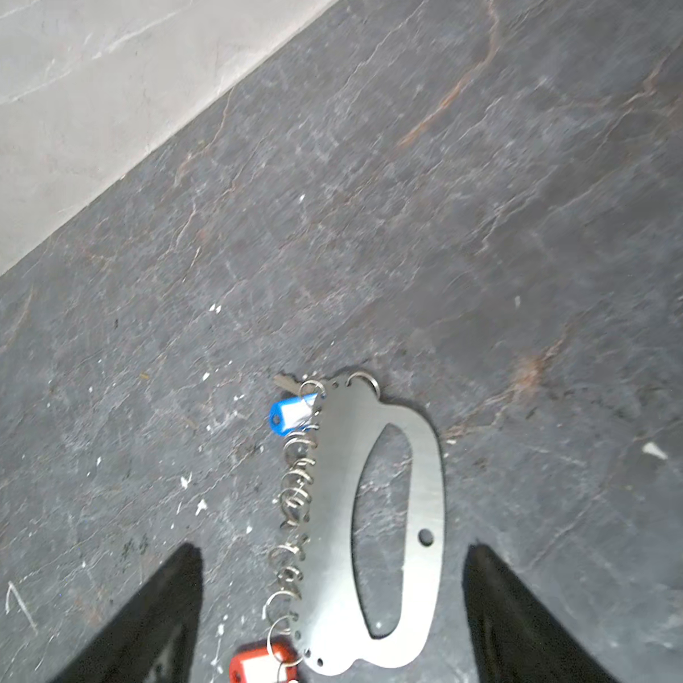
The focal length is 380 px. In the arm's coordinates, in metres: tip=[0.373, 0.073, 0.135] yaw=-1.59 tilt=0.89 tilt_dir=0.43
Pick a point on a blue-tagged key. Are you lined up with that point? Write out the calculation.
Blue-tagged key: pixel (292, 411)
Where the gripper would land, going straight down: (444, 513)
Gap right in the picture: about -0.091 m
Gap up in the picture: about 0.055 m
Picture right, in the arm's axes = (cos(yaw), sin(yaw)) = (cos(-1.59), sin(-1.59)) = (-0.019, -1.000)
Picture up, in the arm's axes = (-sin(yaw), cos(yaw)) = (1.000, -0.019)
Move = gap right * picture right + gap up * picture up = -0.091 * (-0.019, -1.000) + 0.055 * (1.000, -0.019) = (0.057, 0.090) m
New position = tip + move = (0.373, 0.073) + (0.057, 0.090) = (0.430, 0.163) m
Distance to move = sqrt(0.057^2 + 0.090^2) = 0.107 m
Lined up (within 0.02 m)? 0.107 >= 0.02, so no
